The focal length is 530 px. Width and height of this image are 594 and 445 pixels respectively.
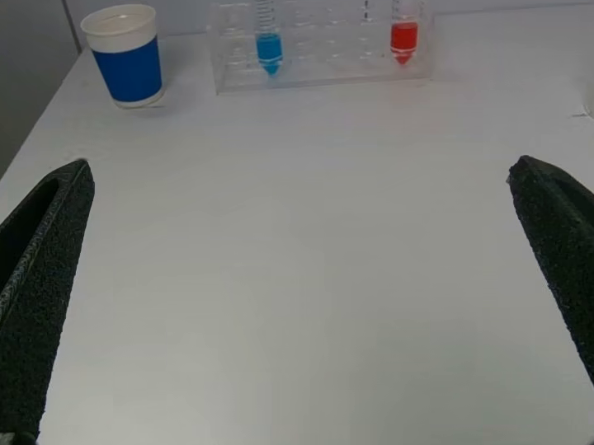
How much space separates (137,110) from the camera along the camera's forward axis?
0.568 metres

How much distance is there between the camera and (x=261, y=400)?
317mm

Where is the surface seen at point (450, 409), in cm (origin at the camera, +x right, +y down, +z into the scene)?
(8.5, 10.3, 30.7)

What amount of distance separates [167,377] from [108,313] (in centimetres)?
7.2

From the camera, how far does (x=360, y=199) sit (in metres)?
0.441

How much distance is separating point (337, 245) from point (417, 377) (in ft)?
0.381

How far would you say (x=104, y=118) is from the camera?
559 mm

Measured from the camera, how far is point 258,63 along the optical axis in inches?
23.36

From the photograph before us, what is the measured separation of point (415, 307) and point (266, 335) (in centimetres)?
9.9

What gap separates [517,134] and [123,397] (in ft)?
1.297

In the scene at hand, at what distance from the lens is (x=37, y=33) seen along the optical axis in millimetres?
729

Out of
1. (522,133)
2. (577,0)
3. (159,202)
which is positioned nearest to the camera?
(159,202)

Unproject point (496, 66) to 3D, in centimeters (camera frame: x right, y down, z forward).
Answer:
(21.9, -17.3, 58.7)

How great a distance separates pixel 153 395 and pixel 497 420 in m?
0.197

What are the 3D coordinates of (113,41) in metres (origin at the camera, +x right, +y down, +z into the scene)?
(-0.183, -0.181, 0.510)

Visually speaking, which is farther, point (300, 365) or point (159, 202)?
point (159, 202)

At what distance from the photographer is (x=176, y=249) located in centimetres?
40.9

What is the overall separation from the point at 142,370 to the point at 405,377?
0.161 metres

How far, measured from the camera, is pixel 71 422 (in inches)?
12.32

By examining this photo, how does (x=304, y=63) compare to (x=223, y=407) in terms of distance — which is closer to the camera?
(x=223, y=407)

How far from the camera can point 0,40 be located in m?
0.744

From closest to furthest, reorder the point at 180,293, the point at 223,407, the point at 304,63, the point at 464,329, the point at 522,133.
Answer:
the point at 223,407
the point at 464,329
the point at 180,293
the point at 522,133
the point at 304,63

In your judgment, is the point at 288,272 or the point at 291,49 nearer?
the point at 288,272
